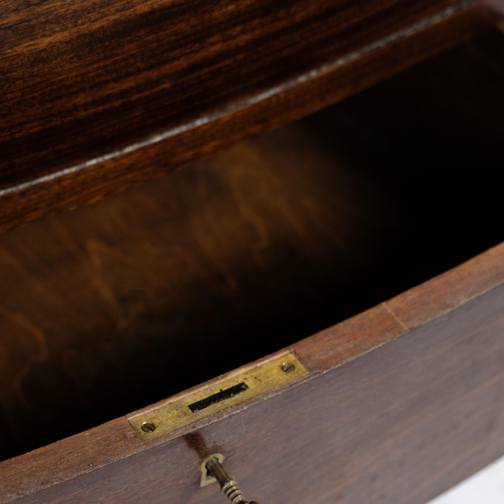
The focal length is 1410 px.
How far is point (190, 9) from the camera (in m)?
0.523
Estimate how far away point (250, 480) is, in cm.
52.4
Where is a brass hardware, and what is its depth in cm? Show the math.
Pixel: (216, 396)
Endpoints: (133, 429), (301, 364)
Size in the image = sqrt((301 - 133)^2 + (429 - 364)^2) = 180 px
Actual size: about 6.1 cm
Depth = focal length * actual size / size in the image = 1410 * 6.1 / 180 = 47.8 cm
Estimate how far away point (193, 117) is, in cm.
56.9
